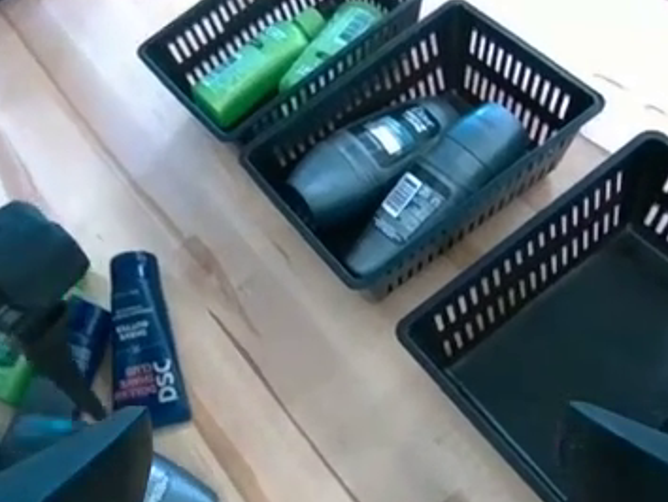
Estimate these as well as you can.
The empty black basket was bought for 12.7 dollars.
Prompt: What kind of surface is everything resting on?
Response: Everything is resting on a light wood-grain surface.

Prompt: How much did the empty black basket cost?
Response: 12.7 dollars

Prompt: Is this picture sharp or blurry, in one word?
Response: Blurry

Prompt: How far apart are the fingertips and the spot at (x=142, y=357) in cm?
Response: 25.6 centimeters

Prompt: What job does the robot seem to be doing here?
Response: Sorting toiletries into baskets

